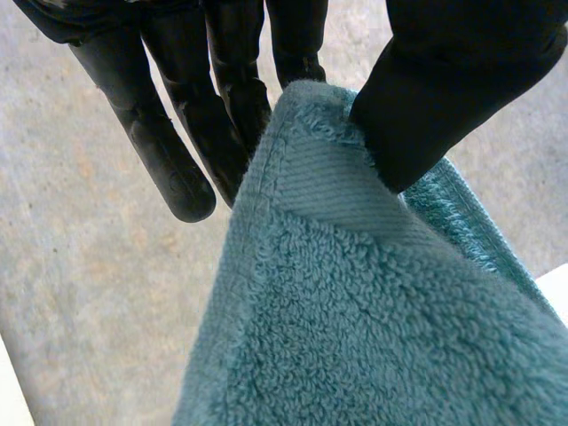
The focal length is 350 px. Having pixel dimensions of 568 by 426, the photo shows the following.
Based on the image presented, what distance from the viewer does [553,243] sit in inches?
34.17

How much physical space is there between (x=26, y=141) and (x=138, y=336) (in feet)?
1.37

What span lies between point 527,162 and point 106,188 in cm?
98.2

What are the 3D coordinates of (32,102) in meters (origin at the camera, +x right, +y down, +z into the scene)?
(-0.472, -0.212, 0.645)

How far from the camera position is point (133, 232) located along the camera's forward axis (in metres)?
0.66

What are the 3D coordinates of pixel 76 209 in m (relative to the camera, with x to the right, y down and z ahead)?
(-0.388, -0.013, 0.646)

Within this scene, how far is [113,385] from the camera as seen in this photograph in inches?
24.87

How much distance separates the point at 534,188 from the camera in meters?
0.87

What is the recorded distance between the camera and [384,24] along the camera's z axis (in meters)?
0.82

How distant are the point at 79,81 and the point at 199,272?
43.6 cm

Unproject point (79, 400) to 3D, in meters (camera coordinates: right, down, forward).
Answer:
(-0.368, 0.331, 0.618)

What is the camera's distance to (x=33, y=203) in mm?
631

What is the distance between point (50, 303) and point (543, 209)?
111.8cm

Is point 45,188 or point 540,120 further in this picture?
point 540,120

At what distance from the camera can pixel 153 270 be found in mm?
665

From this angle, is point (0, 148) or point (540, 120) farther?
point (540, 120)

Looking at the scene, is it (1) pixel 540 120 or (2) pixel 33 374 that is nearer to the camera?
(2) pixel 33 374

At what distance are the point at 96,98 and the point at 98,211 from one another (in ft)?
0.72

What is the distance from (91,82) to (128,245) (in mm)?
327

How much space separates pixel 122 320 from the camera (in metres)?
0.65

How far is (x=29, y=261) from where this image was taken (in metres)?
0.62
